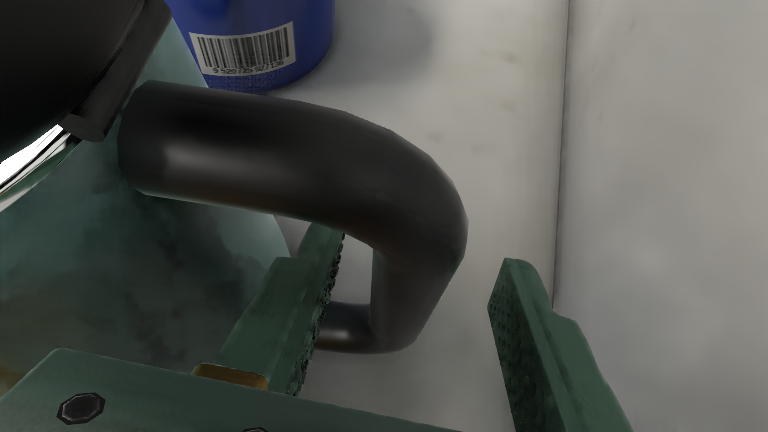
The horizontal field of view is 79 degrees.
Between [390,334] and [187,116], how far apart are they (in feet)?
0.360

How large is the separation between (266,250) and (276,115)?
106mm

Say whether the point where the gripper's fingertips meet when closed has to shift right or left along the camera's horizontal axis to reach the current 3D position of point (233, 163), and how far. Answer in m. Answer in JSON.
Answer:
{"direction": "left", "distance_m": 0.039}

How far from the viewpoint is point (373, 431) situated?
6.0 centimetres

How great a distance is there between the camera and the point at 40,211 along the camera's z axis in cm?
7.7

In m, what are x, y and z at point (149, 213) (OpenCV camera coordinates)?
(-0.051, -0.001, 0.100)

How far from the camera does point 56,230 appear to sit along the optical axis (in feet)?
0.268

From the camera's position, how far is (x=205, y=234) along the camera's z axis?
0.126 meters

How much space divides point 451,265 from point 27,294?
85 millimetres

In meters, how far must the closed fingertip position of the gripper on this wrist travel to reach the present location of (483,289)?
0.141

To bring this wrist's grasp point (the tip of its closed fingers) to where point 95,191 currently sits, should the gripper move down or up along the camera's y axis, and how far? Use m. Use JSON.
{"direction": "up", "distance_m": 0.021}

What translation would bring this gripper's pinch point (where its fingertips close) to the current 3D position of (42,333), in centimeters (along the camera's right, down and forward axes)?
(-7.9, 0.7, -5.9)

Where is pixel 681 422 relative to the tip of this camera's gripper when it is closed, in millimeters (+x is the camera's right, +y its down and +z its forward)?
(88, 53, 4)

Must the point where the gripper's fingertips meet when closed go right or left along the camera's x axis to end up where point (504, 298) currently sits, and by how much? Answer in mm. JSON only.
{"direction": "right", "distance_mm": 25}

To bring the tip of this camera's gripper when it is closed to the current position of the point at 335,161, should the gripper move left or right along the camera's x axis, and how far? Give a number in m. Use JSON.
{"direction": "left", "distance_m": 0.020}

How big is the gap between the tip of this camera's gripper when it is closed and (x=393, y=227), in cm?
6.1

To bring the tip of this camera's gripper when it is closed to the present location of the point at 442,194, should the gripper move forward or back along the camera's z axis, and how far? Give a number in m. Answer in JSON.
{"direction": "back", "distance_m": 0.055}

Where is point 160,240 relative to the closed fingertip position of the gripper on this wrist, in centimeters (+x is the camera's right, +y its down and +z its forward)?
(-6.3, -1.0, -4.4)

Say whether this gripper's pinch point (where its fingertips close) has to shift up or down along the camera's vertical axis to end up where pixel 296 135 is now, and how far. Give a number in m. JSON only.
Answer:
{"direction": "up", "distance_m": 0.031}

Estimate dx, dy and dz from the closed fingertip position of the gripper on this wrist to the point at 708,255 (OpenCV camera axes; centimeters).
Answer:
(10.2, -0.2, 1.1)
